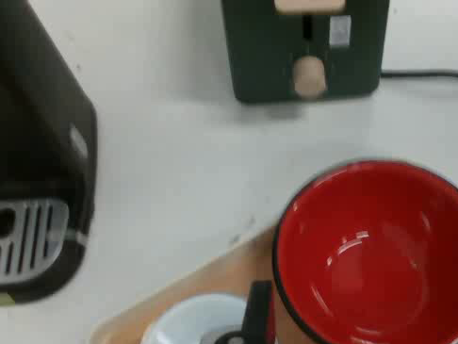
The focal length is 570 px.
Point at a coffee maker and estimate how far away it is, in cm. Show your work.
Location: (43, 170)
Endpoints: (49, 36), (49, 296)
Apparent size = 296 - 36 = 260 px
Actual size ~ 19.8 cm
Depth = focal length * actual size / apparent size = 570 * 19.8 / 260 = 43.4 cm
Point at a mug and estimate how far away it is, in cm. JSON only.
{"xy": [192, 325], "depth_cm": 41.3}
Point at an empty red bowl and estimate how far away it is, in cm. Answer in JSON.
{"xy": [384, 259], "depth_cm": 45.1}
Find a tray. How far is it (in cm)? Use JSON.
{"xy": [117, 339], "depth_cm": 43.3}
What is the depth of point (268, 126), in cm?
52.0
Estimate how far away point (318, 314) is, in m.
0.42
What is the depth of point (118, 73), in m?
0.55
